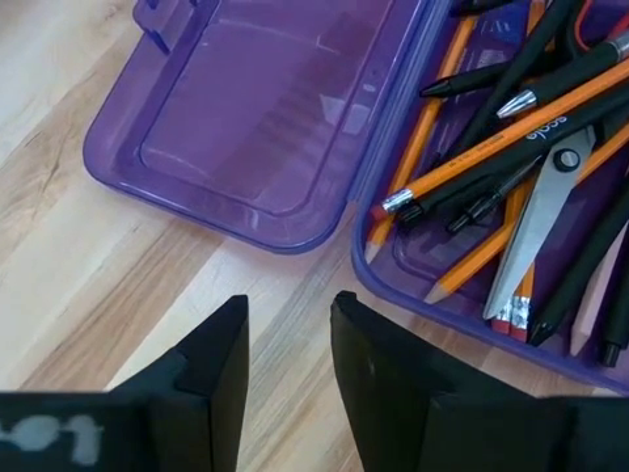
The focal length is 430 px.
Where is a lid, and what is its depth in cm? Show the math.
Pixel: (235, 123)
Endpoints: (140, 41), (373, 130)
Size in the image = √((373 − 140)² + (130 − 41)²) = 249 px
True size ≈ 13.9 cm
Depth = focal length × true size ÷ size in the image = 430 × 13.9 ÷ 249 = 24.0 cm
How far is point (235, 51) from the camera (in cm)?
24.4
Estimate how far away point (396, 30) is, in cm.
23.4
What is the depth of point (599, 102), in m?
0.18
